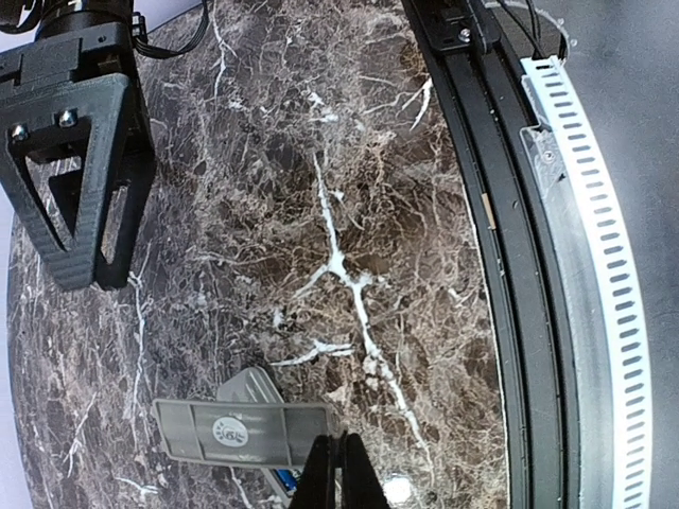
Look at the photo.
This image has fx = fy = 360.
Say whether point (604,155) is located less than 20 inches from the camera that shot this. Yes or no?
Yes.

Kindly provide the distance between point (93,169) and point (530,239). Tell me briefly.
10.9 inches

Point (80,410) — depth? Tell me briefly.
Its depth is about 13.9 inches.

